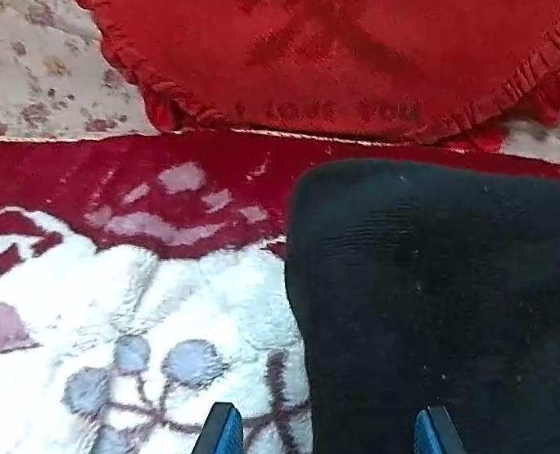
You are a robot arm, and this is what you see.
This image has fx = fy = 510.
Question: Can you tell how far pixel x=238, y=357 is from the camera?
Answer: 212 mm

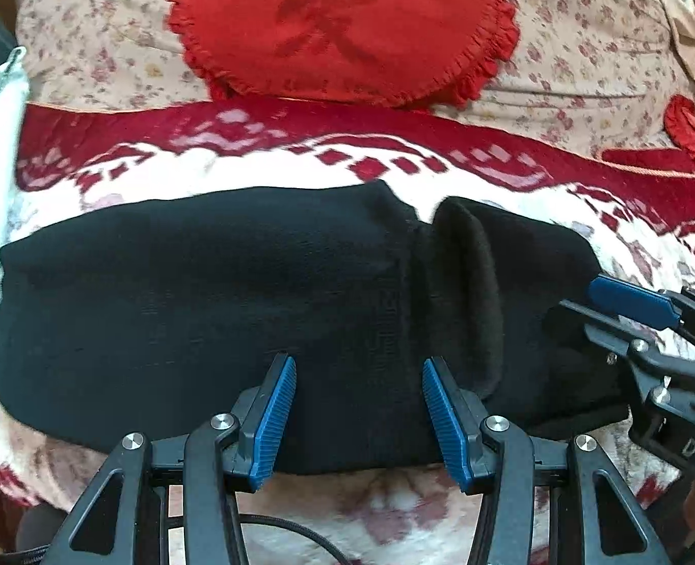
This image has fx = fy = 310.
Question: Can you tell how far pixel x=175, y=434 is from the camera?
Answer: 111 mm

